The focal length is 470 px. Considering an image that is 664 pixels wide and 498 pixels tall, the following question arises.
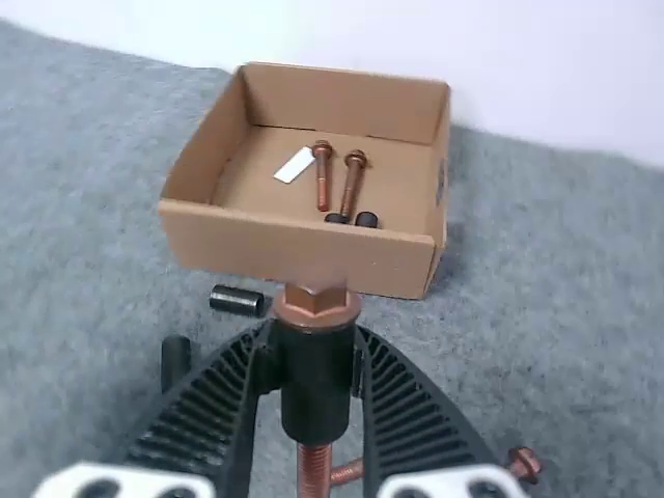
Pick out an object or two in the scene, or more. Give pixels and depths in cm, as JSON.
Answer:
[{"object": "bolt", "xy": [316, 304], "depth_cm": 11.4}, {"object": "sleeve", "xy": [310, 388], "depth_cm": 12.1}, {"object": "box", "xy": [302, 249], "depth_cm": 31.3}]

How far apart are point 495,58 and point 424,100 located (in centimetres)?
7.5

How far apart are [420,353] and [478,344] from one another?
41mm

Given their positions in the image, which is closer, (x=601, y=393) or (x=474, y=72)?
(x=601, y=393)

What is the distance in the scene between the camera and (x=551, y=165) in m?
0.435

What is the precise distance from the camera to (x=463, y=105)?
0.461 m

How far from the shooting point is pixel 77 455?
27.6 centimetres

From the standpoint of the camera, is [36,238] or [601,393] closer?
[601,393]

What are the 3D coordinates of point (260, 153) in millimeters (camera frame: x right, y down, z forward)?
(-76, -90, 438)

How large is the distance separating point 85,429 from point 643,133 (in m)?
0.498

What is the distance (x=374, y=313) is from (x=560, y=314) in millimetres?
133

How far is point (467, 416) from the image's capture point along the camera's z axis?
29.1 cm

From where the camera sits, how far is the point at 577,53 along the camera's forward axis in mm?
394

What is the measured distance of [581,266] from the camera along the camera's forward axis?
0.362m

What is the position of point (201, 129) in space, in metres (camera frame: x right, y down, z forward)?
(-0.110, -0.095, 0.369)

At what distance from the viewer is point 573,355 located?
1.036 feet

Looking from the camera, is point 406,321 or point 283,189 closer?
point 406,321

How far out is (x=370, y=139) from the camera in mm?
453
